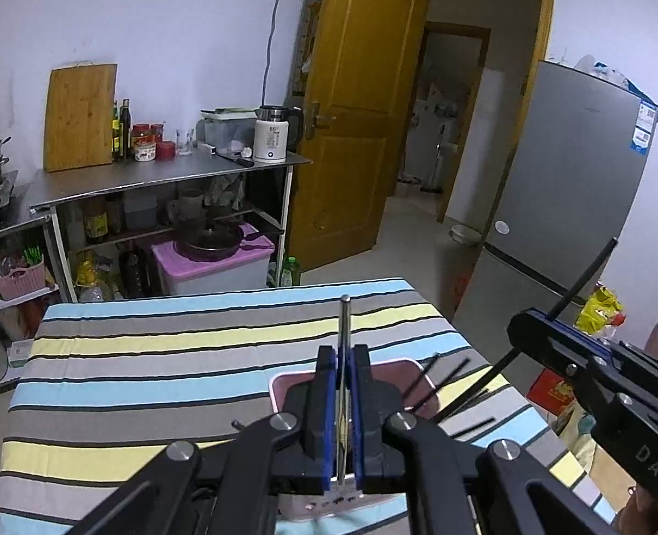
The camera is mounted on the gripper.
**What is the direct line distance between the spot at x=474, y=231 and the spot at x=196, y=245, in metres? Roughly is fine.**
2.44

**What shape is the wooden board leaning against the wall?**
It is roughly rectangular.

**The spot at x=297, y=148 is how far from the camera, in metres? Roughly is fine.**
1.55

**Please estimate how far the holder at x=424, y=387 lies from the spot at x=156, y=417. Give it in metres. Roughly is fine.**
0.31

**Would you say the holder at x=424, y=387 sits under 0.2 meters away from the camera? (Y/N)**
N

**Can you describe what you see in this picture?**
I see my black gripper over a table with a striped cloth and a pale pink basket, in a kitchen with a metal shelf of bottles and cookware, an open wooden door and a grey fridge.

